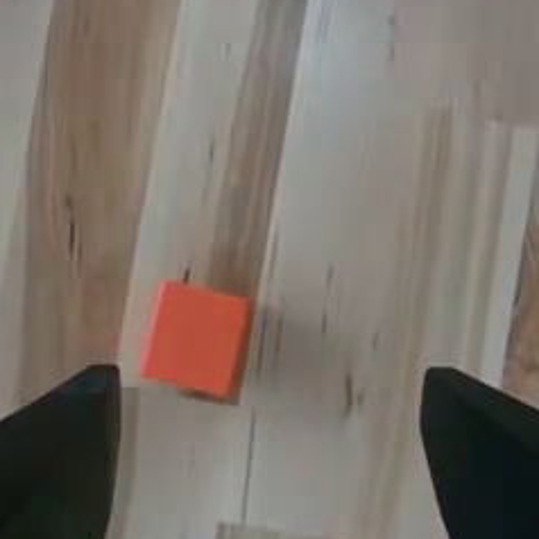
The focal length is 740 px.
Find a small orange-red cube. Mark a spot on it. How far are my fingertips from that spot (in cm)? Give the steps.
Where the fingertips would meet: pixel (285, 404), depth ≈ 11.0 cm
Small orange-red cube: pixel (195, 336), depth ≈ 22.6 cm
Forward = object depth − fingertip depth = 22.6 − 11.0 = 11.6 cm
Right of the fingertips ≈ -1.7 cm
Down from the fingertips ≈ -0.1 cm
Straight-line distance = √(forward² + right² + down²) = √(11.6² + (-1.7)² + (-0.1)²) = 11.7 cm
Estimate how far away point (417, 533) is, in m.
0.252
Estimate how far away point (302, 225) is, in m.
0.256
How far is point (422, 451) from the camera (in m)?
0.253
